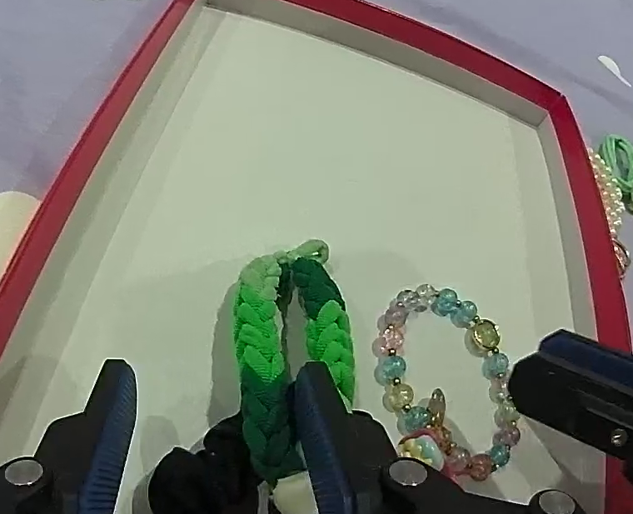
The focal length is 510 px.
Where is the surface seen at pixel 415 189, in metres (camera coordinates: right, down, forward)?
(0.043, -0.029, 0.219)

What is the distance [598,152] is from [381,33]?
0.16 meters

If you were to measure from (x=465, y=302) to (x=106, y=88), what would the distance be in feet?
0.54

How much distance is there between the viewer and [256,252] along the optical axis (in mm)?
175

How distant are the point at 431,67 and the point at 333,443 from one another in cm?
23.0

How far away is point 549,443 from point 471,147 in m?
0.15

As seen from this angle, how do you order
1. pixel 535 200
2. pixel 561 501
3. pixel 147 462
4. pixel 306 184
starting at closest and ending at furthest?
pixel 561 501 → pixel 147 462 → pixel 306 184 → pixel 535 200

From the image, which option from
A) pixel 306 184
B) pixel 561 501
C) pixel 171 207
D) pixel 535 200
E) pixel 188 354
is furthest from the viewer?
pixel 535 200

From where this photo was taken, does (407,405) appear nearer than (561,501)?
No

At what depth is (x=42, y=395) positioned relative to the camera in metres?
0.12

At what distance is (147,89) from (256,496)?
6.07 inches

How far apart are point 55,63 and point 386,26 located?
166 millimetres

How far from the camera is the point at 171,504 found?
10.9 centimetres

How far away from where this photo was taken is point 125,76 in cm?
16.3

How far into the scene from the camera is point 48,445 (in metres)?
0.08

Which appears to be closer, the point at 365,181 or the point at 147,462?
the point at 147,462

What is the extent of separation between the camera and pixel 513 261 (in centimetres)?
21.8

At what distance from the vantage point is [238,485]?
0.12 metres

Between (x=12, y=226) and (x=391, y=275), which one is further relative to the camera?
(x=391, y=275)

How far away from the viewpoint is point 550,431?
178 millimetres

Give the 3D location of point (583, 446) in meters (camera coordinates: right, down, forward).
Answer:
(0.111, 0.074, 0.178)

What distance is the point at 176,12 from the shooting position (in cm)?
20.0

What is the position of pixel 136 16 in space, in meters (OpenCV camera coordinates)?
(-0.080, -0.112, 0.209)
